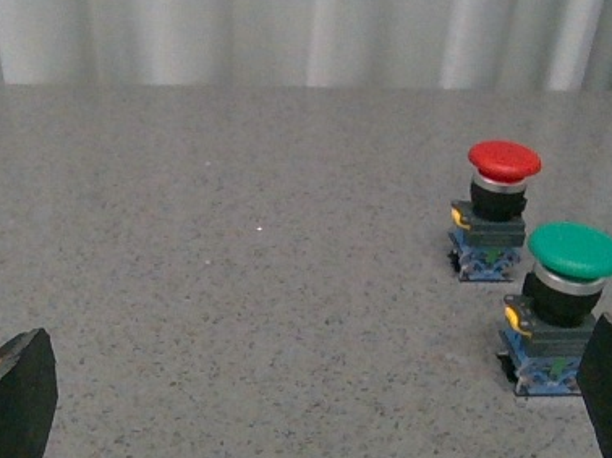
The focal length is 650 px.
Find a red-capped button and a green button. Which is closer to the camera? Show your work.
Red-capped button: at (502, 162), depth ≈ 34.4 cm
Green button: at (578, 251), depth ≈ 27.0 cm
Comparison: 27.0 < 34.4
Answer: green button
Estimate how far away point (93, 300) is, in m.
0.358
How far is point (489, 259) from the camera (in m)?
0.371
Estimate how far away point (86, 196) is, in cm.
46.5
